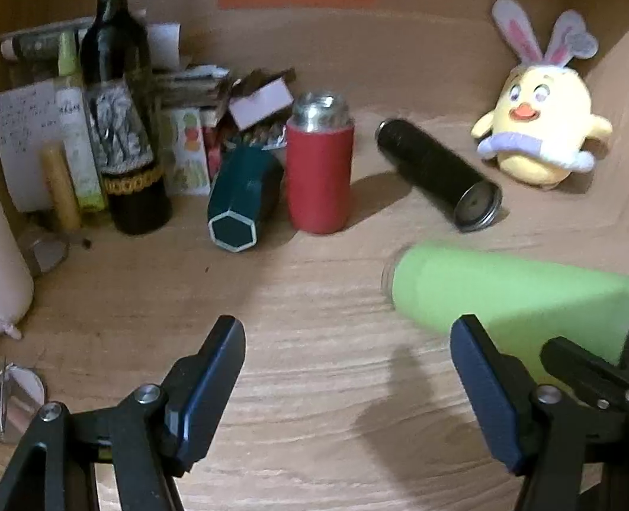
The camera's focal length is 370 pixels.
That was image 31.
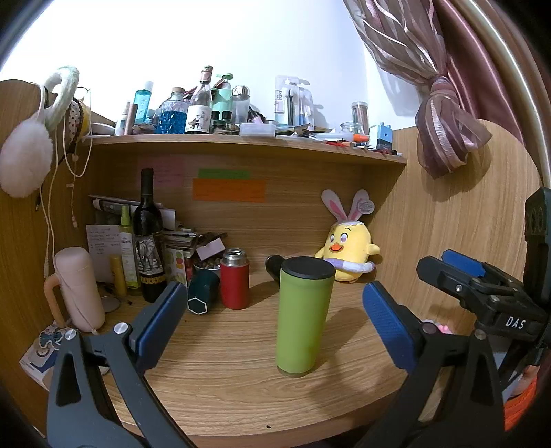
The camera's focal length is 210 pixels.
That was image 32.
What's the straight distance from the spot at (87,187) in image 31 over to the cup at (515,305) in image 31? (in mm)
410
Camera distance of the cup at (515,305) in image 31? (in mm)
173
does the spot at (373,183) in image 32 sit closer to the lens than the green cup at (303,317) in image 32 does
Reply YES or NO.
NO
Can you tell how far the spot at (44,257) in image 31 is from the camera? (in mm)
322
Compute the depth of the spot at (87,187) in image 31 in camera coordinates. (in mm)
342
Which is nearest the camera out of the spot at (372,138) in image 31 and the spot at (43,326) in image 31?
spot at (43,326) in image 31
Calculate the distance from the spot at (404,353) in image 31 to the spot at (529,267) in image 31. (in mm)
109
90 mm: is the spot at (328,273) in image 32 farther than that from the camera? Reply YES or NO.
YES
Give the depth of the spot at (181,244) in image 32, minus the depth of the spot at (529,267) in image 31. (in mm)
295
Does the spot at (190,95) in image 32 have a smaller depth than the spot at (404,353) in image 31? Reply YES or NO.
NO
